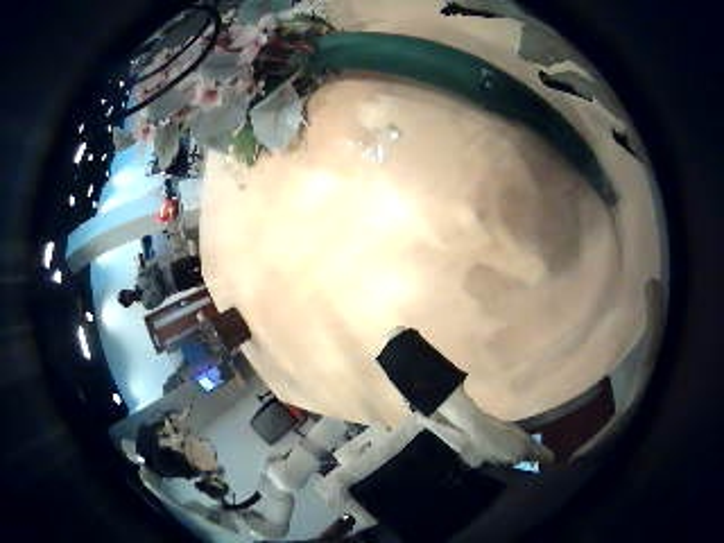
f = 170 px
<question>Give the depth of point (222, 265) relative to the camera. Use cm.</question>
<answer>40.4</answer>
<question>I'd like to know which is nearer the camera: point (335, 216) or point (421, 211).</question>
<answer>point (421, 211)</answer>
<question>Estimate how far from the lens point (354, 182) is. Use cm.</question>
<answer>13.6</answer>
